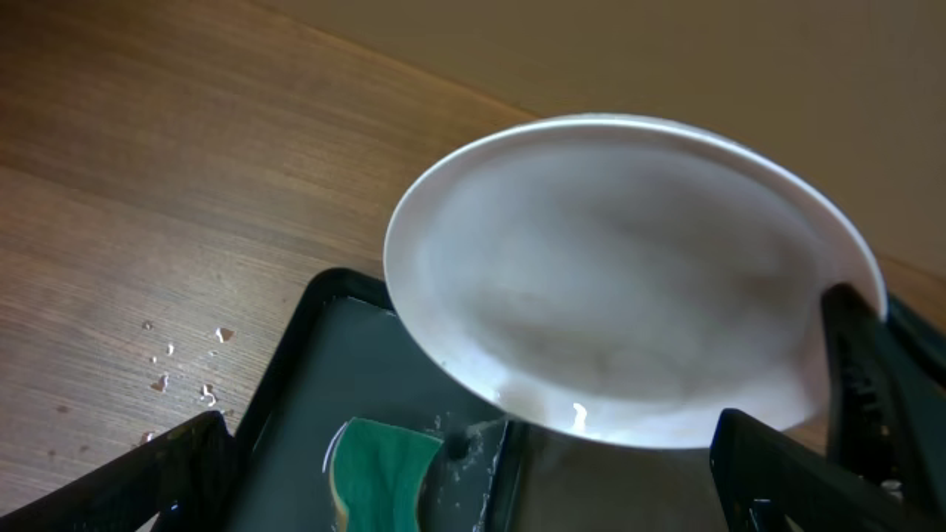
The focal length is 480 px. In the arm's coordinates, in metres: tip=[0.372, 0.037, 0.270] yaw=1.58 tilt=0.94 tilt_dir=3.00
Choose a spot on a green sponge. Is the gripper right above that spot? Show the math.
Green sponge: pixel (382, 455)
Spot straight below the gripper: (391, 489)
Offset right in the image ≈ -0.009 m
Offset up in the image ≈ 0.022 m
Image right, in the arm's axes = (cos(yaw), sin(yaw)) = (cos(1.58), sin(1.58)) = (-0.009, 1.000)
Image up, in the arm's axes = (-sin(yaw), cos(yaw)) = (-1.000, -0.009)
Move = offset right × image right + offset up × image up = -0.009 × (-0.009, 1.000) + 0.022 × (-1.000, -0.009) = (-0.022, -0.009) m
Goal = tip + move = (0.372, 0.037) + (-0.022, -0.009) = (0.350, 0.028) m
Length of the move = √((-0.022)² + (-0.009)²) = 0.024 m
Lined up (within 0.02 m)? 0.024 ≥ 0.02, so no
